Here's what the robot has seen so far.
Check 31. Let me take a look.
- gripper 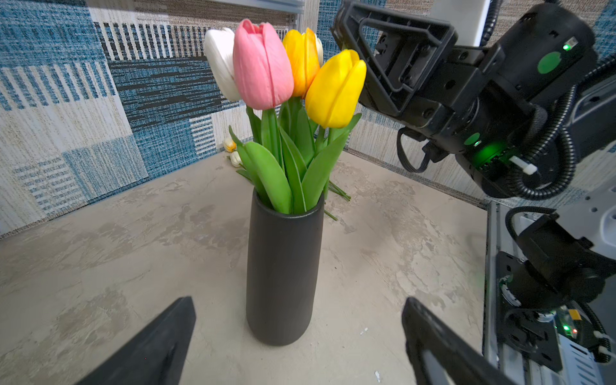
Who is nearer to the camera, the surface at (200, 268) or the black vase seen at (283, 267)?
black vase seen at (283, 267)

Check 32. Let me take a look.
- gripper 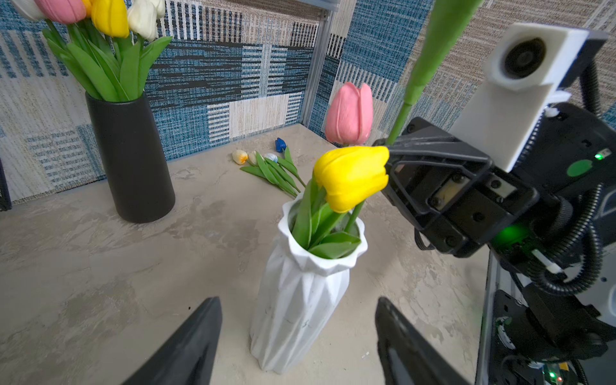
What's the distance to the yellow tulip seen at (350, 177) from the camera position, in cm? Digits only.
11.7

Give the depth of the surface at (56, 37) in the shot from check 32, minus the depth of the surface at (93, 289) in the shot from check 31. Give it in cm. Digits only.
-8.4

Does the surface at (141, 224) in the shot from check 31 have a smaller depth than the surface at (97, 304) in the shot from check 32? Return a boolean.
False

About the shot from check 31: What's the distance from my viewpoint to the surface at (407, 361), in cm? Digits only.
29.3

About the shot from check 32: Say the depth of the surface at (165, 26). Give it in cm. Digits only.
43.9

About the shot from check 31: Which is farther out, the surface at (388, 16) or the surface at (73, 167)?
surface at (73, 167)

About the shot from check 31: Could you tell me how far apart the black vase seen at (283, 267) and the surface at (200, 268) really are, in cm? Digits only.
23.3

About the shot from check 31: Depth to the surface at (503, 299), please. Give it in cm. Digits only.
36.7

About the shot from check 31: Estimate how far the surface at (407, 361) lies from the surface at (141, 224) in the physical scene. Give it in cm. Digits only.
51.2

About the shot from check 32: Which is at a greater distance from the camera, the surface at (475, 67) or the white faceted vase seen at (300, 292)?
surface at (475, 67)

